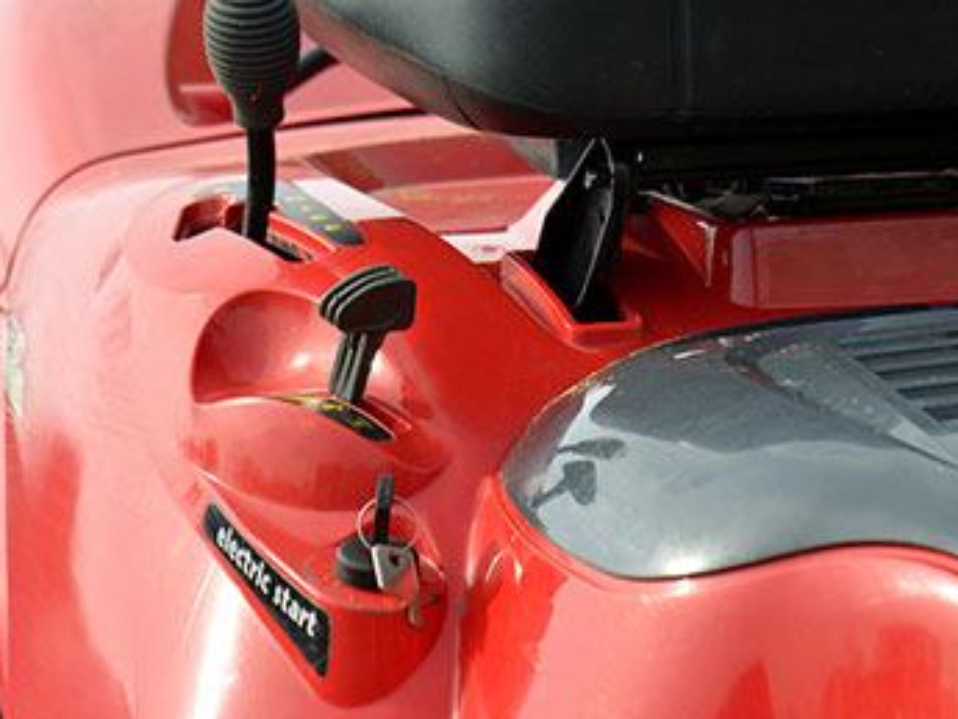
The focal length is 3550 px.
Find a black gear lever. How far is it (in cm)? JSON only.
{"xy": [254, 76], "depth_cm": 180.2}
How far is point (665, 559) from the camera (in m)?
1.536
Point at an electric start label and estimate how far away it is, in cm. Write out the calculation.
Location: (273, 589)
Edge pixels: (206, 509), (329, 662)
Apparent size = √((329 − 206)² + (662 − 509)²) = 196 px
Real size ≈ 9.2 cm
Depth = focal length × real size / apparent size = 3550 × 9.2 / 196 = 166.6 cm
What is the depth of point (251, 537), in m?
1.705
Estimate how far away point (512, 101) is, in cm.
174.5
